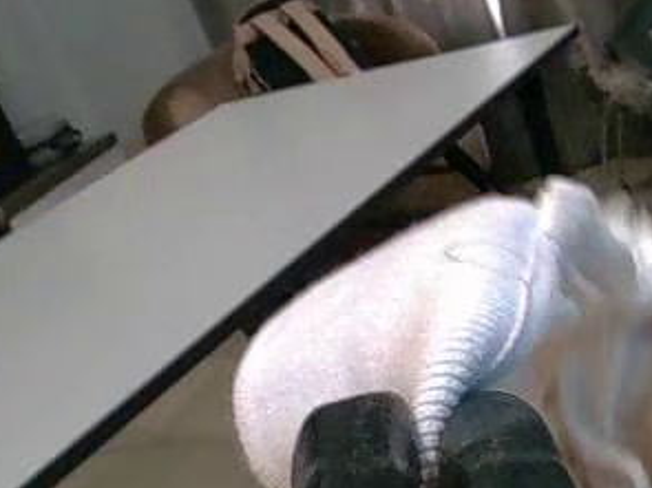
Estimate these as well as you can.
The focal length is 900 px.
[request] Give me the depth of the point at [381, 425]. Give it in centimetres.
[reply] 8.3
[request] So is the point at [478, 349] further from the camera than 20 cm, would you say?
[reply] No
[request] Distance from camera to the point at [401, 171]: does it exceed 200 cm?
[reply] No
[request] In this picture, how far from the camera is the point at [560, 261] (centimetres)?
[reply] 12.1
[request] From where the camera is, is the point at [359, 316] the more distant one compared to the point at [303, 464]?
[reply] Yes
